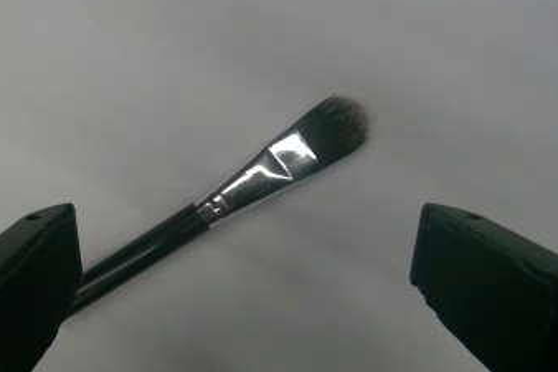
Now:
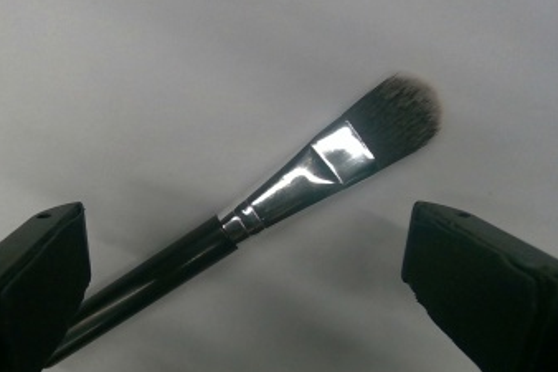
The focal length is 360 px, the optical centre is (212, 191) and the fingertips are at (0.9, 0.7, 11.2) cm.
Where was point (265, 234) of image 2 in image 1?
[232, 217]
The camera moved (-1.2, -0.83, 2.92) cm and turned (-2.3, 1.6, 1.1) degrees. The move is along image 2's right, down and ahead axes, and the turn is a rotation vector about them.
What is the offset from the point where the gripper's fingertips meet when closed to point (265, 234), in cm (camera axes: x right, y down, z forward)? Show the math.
In image 1: (232, 217)
Lens distortion: small
Without the rotation = (232, 217) rotated by (2.3, -1.6, -1.1) degrees = (222, 202)
Shift in x = 222 − 265 = -43 px
Pixels from centre = 222 − 212 = 10 px
Depth = (focal length × move right − pixels from centre × move ahead) ÷ shift = (360 × (-1.2) − 10 × 2.92) ÷ (-43) = (-432 − 29.2) ÷ (-43) = -461.2 ÷ (-43) = 10.7 cm
Right of the camera = (x − centre x) × depth ÷ focal length = (265 − 212) × 10.7 ÷ 360 = 1.6 cm
Down from the camera = (y − centre y) × depth ÷ focal length = (234 − 191) × 10.7 ÷ 360 = 1.3 cm
From the fingertips = (right, down, depth) − fingertips = (1.6, 1.3, 10.7) − (0.9, 0.7, 11.2) = (0.7, 0.6, -0.5) cm
Between the fingers? yes
